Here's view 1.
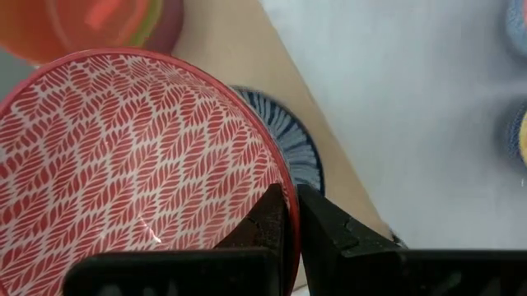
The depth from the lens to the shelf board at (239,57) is 21.0 cm.
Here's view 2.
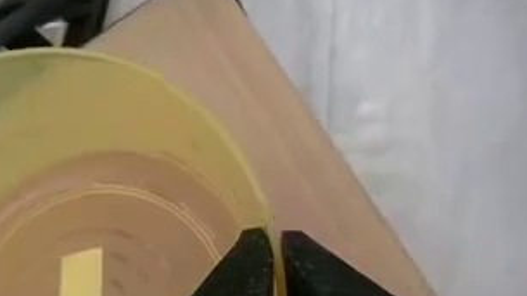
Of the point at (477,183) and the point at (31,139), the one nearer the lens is the point at (31,139).
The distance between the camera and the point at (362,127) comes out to 35.9 cm.
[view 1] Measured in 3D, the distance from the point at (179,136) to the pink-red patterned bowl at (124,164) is 3.2 cm.
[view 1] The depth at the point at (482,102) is 32.4 cm.
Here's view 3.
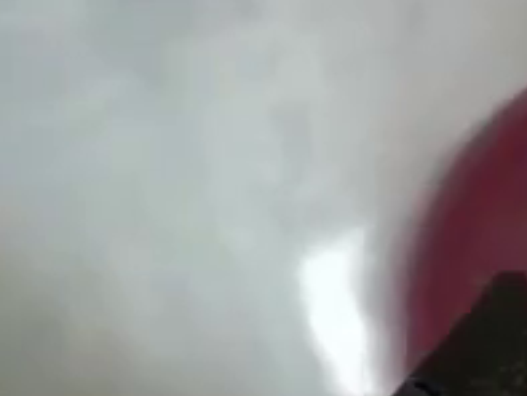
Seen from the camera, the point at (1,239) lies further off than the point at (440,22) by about 4.2 cm.
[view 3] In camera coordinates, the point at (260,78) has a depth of 25.8 cm.
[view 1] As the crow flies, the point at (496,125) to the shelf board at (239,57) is 32.6 cm.
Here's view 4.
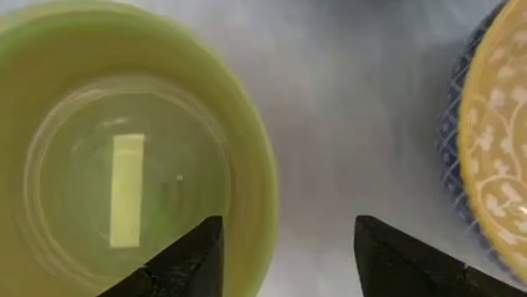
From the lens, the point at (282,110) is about 17.6 cm away.
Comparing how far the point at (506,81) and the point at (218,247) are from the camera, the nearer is the point at (218,247).
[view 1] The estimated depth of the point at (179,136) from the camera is 12.7 cm.
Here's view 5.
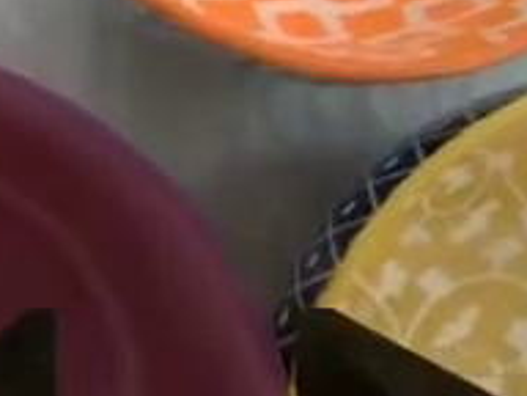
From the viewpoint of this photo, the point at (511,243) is 19.2 cm away.
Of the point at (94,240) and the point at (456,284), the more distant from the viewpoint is the point at (456,284).
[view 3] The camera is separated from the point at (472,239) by 23.7 cm.
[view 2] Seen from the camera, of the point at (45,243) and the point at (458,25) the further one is the point at (458,25).
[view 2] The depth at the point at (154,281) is 14.7 cm.
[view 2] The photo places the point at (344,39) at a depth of 38.7 cm.
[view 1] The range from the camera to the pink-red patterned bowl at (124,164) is 13.1 cm.
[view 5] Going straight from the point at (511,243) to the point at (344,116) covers 4.2 cm.
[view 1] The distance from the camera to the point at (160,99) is 12.1 cm.
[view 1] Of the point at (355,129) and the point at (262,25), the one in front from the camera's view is the point at (262,25).
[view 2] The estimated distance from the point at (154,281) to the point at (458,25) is 29.0 cm.
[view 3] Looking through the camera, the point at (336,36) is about 25.1 cm away.
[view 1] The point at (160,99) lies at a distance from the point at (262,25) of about 12.2 cm.
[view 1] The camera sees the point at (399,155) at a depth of 33.9 cm.
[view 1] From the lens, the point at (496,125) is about 32.3 cm away.
